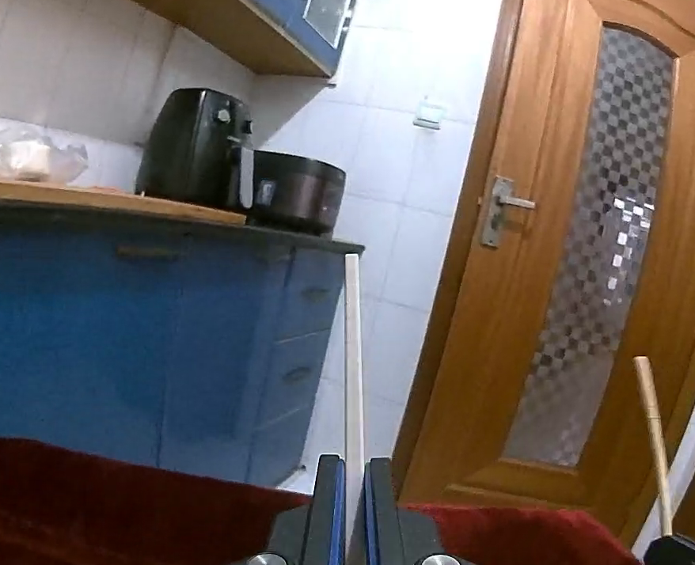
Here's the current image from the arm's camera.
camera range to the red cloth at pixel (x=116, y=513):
28.7 cm
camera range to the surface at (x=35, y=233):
50.3 cm
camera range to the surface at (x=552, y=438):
123.6 cm
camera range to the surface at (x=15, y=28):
76.2 cm
